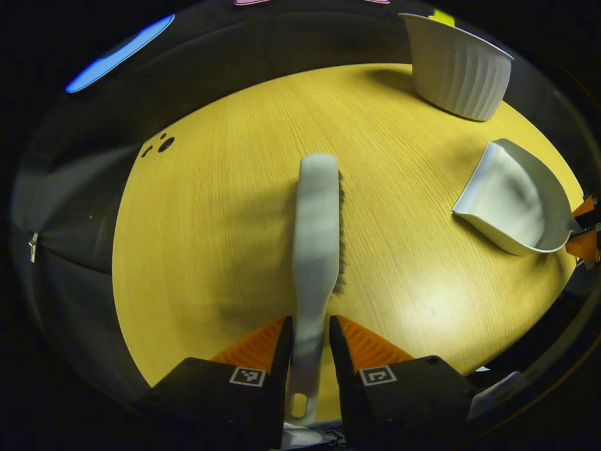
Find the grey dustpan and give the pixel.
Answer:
(515, 200)

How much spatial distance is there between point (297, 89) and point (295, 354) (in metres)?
0.484

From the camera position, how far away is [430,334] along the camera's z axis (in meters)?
0.136

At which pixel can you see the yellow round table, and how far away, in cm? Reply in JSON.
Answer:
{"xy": [205, 237], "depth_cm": 23.5}

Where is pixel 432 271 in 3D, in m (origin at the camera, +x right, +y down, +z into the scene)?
(0.129, 0.051, 0.160)

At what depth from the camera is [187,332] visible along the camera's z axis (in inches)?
7.37

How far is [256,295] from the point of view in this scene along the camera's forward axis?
0.634ft

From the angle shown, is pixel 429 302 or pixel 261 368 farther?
pixel 429 302

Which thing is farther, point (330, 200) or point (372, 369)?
point (330, 200)

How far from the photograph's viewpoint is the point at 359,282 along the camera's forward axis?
174 millimetres

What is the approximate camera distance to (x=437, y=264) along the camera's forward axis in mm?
161

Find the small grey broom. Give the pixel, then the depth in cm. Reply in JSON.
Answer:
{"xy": [315, 225], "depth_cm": 14.6}

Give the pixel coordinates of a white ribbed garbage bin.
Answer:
[459, 66]

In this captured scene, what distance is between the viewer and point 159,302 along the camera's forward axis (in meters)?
0.209

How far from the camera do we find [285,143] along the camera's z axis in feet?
0.881

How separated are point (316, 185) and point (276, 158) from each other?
0.431 feet

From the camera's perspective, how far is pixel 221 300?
198 mm

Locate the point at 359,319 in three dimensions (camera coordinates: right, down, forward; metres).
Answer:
(0.054, 0.098, 0.160)

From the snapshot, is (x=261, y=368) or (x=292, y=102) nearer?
(x=261, y=368)

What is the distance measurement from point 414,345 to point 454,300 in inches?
2.52

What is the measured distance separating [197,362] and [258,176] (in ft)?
0.794
